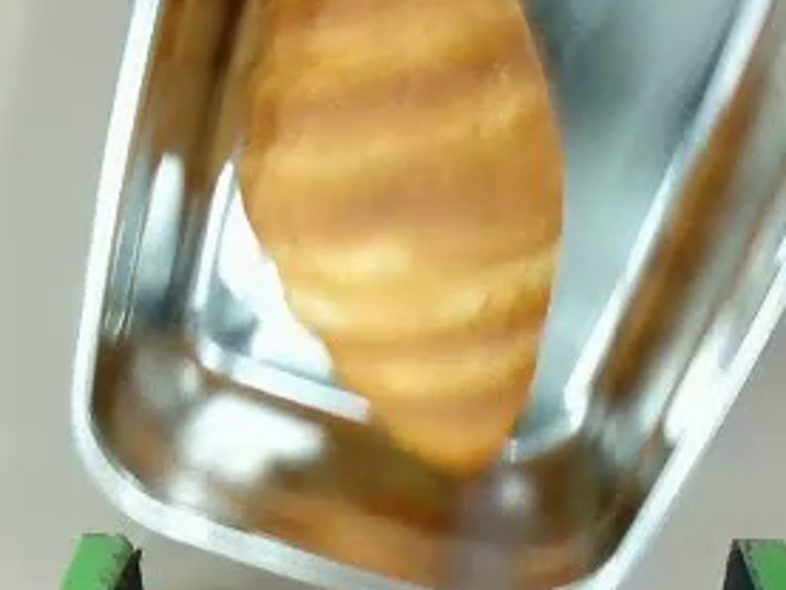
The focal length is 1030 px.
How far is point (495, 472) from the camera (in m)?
0.257
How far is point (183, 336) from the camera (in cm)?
25.4
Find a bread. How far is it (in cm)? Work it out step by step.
Location: (398, 165)
Edge pixels: (245, 150), (560, 150)
Size in the image = 560 - 245 = 315 px
Actual size ≈ 6.3 cm
Depth = focal length × actual size / size in the image = 1030 × 6.3 / 315 = 20.6 cm
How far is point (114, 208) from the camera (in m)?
0.191
